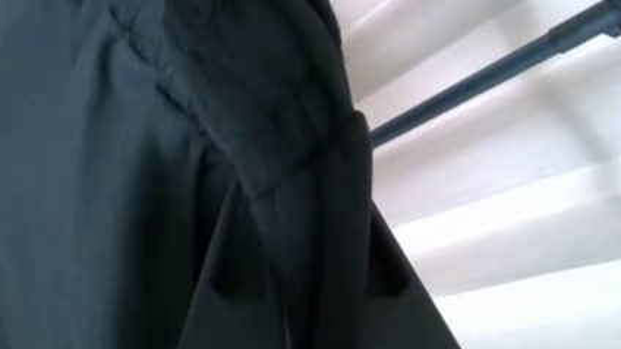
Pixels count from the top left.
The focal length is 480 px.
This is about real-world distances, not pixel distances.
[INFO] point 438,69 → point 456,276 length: 39 cm
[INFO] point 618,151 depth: 66 cm
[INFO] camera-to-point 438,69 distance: 71 cm
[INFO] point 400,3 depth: 74 cm
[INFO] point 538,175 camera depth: 72 cm
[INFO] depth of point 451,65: 69 cm
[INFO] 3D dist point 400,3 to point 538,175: 32 cm
